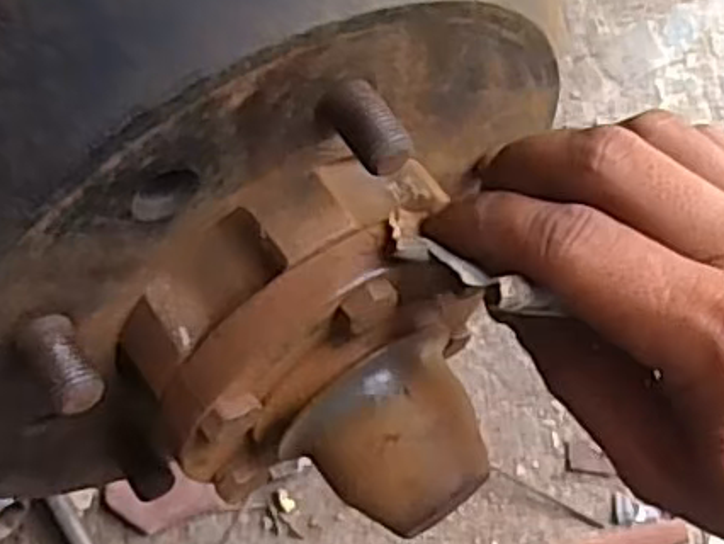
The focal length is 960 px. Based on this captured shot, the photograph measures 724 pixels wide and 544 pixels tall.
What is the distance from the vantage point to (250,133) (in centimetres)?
23.5

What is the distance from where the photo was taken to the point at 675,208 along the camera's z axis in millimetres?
223

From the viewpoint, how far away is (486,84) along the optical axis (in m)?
0.288

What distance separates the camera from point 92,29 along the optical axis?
0.203 metres

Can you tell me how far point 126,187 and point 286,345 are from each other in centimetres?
5.9

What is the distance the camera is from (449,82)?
27.2 cm

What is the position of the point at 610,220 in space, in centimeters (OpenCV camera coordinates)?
(6.0, -1.2, 22.4)

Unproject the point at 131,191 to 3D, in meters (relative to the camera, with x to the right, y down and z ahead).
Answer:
(-0.053, -0.019, 0.228)

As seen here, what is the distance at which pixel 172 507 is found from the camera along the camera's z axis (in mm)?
687

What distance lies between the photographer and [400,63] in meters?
0.249

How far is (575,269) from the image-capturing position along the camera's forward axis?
0.220m

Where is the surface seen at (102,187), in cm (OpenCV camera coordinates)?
(-5.7, -1.9, 22.0)

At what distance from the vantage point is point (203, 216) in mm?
255

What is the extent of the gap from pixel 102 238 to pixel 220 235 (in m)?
0.038
